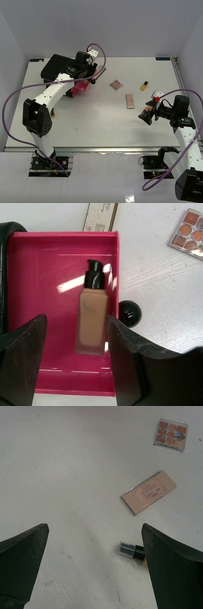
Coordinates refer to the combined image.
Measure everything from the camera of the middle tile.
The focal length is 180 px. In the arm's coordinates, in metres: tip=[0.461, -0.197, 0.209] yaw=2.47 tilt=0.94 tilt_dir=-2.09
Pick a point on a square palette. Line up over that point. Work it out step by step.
Square palette: at (199, 233)
Going straight down, the gripper lands at: (83, 317)
Error right in the picture ≈ 0.166 m
Error up in the picture ≈ 0.131 m
Picture right, in the arm's axes = (cos(yaw), sin(yaw)) = (cos(2.47), sin(2.47)) = (-0.783, 0.622)
Picture up, in the arm's axes = (-sin(yaw), cos(yaw)) = (-0.622, -0.783)
Move = error right × picture right + error up × picture up = 0.166 × (-0.783, 0.622) + 0.131 × (-0.622, -0.783) = (-0.211, 0.001) m
Target = tip + move = (0.461, -0.197) + (-0.211, 0.001) = (0.250, -0.196) m
Distance to move = √((-0.211)² + 0.001²) = 0.211 m
Lined up before the move (within 0.02 m)? 0.211 ≥ 0.02, so no
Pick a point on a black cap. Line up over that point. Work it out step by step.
Black cap: at (95, 279)
Going straight down, the gripper lands at: (83, 317)
Error right in the picture ≈ 0.011 m
Error up in the picture ≈ 0.037 m
Picture right, in the arm's axes = (cos(yaw), sin(yaw)) = (cos(2.47), sin(2.47)) = (-0.783, 0.622)
Picture up, in the arm's axes = (-sin(yaw), cos(yaw)) = (-0.622, -0.783)
Move = error right × picture right + error up × picture up = 0.011 × (-0.783, 0.622) + 0.037 × (-0.622, -0.783) = (-0.032, -0.022) m
Target = tip + move = (0.461, -0.197) + (-0.032, -0.022) = (0.429, -0.219) m
Distance to move = √((-0.032)² + (-0.022)²) = 0.039 m
Lined up before the move (within 0.02 m)? 0.039 ≥ 0.02, so no
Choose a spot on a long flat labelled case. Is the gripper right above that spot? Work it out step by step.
Long flat labelled case: at (102, 209)
Going straight down, the gripper lands at: (83, 317)
Error right in the picture ≈ 0.007 m
Error up in the picture ≈ 0.186 m
Picture right, in the arm's axes = (cos(yaw), sin(yaw)) = (cos(2.47), sin(2.47)) = (-0.783, 0.622)
Picture up, in the arm's axes = (-sin(yaw), cos(yaw)) = (-0.622, -0.783)
Move = error right × picture right + error up × picture up = 0.007 × (-0.783, 0.622) + 0.186 × (-0.622, -0.783) = (-0.121, -0.141) m
Target = tip + move = (0.461, -0.197) + (-0.121, -0.141) = (0.340, -0.338) m
Distance to move = √((-0.121)² + (-0.141)²) = 0.186 m
Lined up (within 0.02 m)? 0.186 ≥ 0.02, so no
